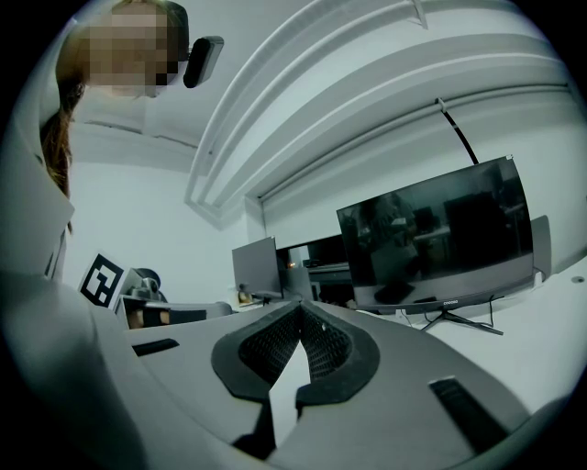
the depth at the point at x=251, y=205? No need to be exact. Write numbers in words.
One thousand three hundred eighty-five millimetres.
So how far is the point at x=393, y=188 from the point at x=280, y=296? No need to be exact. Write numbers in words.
Eight hundred eighty-two millimetres.
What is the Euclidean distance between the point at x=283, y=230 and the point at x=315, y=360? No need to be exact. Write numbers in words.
One thousand one hundred ninety-two millimetres.
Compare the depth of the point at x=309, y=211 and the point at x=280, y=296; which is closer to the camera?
The point at x=280, y=296.
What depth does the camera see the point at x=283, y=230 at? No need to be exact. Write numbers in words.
One thousand two hundred fifty-four millimetres.
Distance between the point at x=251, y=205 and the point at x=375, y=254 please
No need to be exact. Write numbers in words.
One thousand two hundred eighty-six millimetres.
